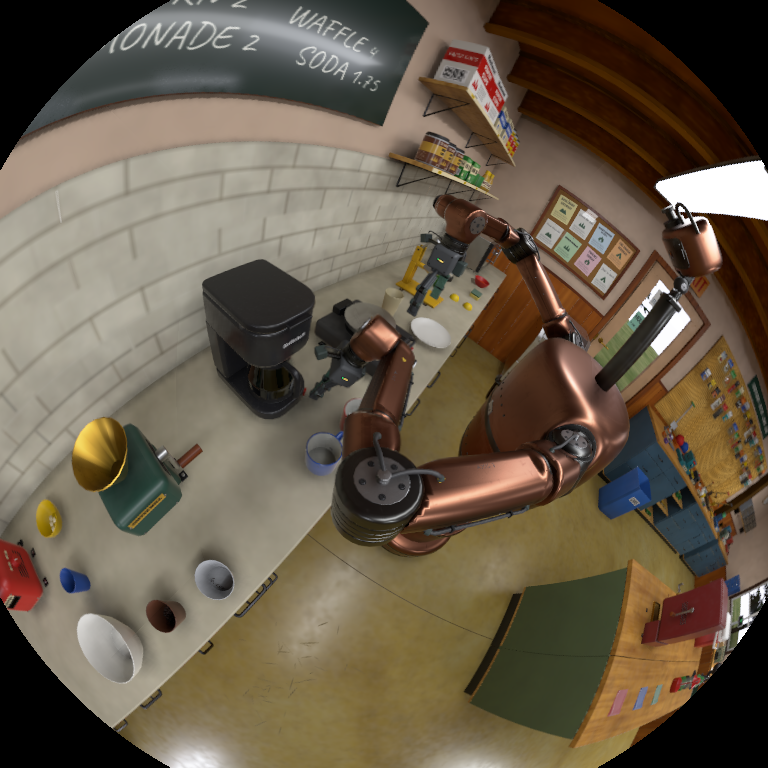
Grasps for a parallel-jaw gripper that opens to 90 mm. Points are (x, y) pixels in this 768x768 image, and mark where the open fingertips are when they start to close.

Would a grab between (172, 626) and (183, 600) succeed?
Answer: Yes

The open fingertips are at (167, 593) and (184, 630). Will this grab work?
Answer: Yes

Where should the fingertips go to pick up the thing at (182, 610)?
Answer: [[169, 596], [184, 626]]

